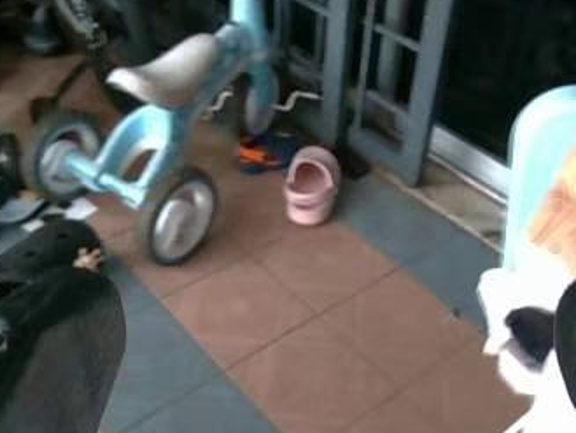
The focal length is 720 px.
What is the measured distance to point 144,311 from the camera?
113.9 cm

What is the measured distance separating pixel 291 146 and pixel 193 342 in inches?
19.18

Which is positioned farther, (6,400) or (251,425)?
(251,425)

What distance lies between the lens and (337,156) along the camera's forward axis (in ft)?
4.651

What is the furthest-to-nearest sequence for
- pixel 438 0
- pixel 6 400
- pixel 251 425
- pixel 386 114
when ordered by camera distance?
pixel 386 114 > pixel 438 0 > pixel 251 425 > pixel 6 400

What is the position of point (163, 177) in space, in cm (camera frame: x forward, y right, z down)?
(116.0, -19.8, -6.1)

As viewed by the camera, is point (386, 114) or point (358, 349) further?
point (386, 114)

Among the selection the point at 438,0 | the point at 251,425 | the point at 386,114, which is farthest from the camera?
the point at 386,114

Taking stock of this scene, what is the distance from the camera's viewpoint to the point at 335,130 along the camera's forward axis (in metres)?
1.402

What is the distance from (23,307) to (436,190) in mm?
1331

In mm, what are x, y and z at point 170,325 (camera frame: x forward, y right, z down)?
(1121, -183, 172)

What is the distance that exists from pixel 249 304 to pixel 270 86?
0.464 meters

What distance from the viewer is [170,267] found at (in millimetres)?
1213

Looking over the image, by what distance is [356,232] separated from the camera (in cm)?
128.5

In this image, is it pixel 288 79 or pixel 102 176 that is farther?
pixel 288 79

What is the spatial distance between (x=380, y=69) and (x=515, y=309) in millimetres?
1016

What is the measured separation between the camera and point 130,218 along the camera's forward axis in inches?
51.28

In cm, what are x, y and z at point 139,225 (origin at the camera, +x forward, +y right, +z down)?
(113.8, -23.4, 1.5)

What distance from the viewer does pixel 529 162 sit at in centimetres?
45.4

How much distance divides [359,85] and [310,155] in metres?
0.163

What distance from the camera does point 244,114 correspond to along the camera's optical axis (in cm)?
140.7

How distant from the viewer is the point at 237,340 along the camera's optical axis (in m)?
1.099

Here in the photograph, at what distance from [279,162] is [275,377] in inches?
19.12
